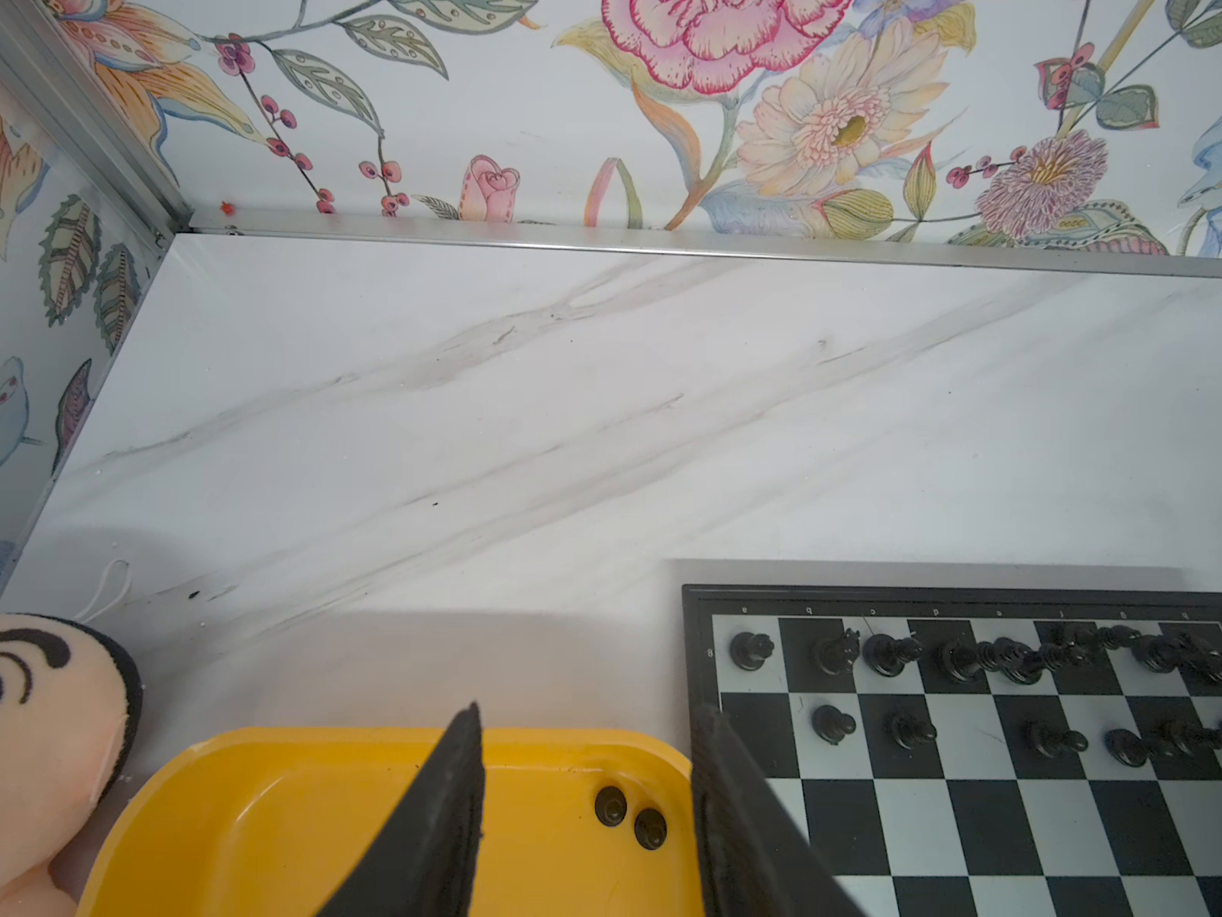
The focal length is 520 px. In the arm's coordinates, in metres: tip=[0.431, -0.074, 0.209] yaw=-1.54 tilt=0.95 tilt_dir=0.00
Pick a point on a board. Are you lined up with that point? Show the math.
Board: at (965, 826)
Going straight down, the gripper lands at: (574, 739)
Offset right in the image: about 0.185 m
Offset up in the image: about -0.038 m
Image right, in the arm's axes = (cos(yaw), sin(yaw)) = (cos(-1.54), sin(-1.54)) = (0.031, -1.000)
Image up, in the arm's axes = (-sin(yaw), cos(yaw)) = (1.000, 0.031)
Move = offset right * image right + offset up * image up = 0.185 * (0.031, -1.000) + (-0.038) * (1.000, 0.031) = (-0.032, -0.186) m
Goal = tip + move = (0.431, -0.074) + (-0.032, -0.186) = (0.399, -0.260) m
Length of the move = sqrt((-0.032)^2 + (-0.186)^2) = 0.189 m
Lined up (within 0.02 m)? 0.189 >= 0.02, so no
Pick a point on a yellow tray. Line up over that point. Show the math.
Yellow tray: at (257, 816)
Going straight down, the gripper lands at: (574, 739)
Offset right in the image: about -0.152 m
Offset up in the image: about -0.029 m
Image right, in the arm's axes = (cos(yaw), sin(yaw)) = (cos(-1.54), sin(-1.54)) = (0.031, -1.000)
Image up, in the arm's axes = (-sin(yaw), cos(yaw)) = (1.000, 0.031)
Move = offset right * image right + offset up * image up = -0.152 * (0.031, -1.000) + (-0.029) * (1.000, 0.031) = (-0.034, 0.151) m
Goal = tip + move = (0.431, -0.074) + (-0.034, 0.151) = (0.397, 0.077) m
Length of the move = sqrt((-0.034)^2 + 0.151^2) = 0.155 m
Lined up already (within 0.02 m)? 0.155 >= 0.02, so no
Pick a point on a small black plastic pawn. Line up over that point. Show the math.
Small black plastic pawn: at (889, 654)
Going straight down, the gripper lands at: (574, 739)
Offset right in the image: about 0.158 m
Offset up in the image: about 0.032 m
Image right, in the arm's axes = (cos(yaw), sin(yaw)) = (cos(-1.54), sin(-1.54)) = (0.031, -1.000)
Image up, in the arm's axes = (-sin(yaw), cos(yaw)) = (1.000, 0.031)
Move = offset right * image right + offset up * image up = 0.158 * (0.031, -1.000) + 0.032 * (1.000, 0.031) = (0.037, -0.157) m
Goal = tip + move = (0.431, -0.074) + (0.037, -0.157) = (0.468, -0.231) m
Length of the move = sqrt(0.037^2 + (-0.157)^2) = 0.161 m
Lined up already (within 0.02 m)? 0.161 >= 0.02, so no
